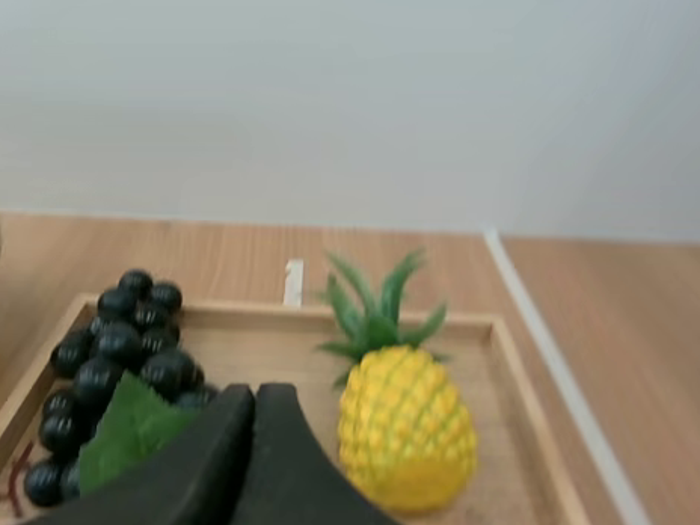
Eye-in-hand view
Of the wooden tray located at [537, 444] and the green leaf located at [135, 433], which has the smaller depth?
green leaf
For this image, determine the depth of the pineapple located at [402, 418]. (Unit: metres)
0.233
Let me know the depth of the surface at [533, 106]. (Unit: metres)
0.450
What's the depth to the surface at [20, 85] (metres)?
0.426
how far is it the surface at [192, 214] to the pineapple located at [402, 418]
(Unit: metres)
0.316
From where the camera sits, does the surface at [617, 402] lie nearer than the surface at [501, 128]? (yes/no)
Yes
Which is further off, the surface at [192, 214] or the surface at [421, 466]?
surface at [192, 214]
